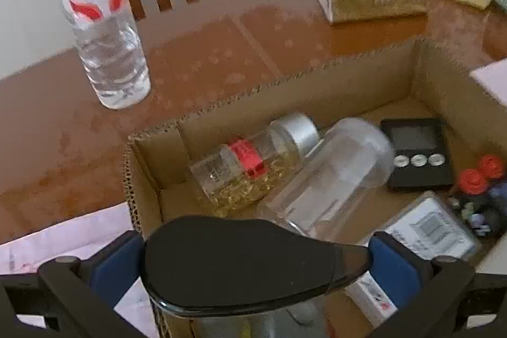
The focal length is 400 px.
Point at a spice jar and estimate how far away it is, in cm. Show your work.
Position in the image: (245, 167)
Edges: (198, 193), (318, 133)
Size in pixels = sqrt((318 - 198)^2 + (193 - 133)^2) = 134 px
True size: about 9.2 cm
Distance = focal length * true size / size in pixels = 400 * 9.2 / 134 = 27.5 cm
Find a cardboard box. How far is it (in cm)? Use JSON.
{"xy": [409, 78], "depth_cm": 32.7}
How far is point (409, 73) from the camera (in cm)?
32.3
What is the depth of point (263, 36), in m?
0.452
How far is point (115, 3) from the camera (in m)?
0.324
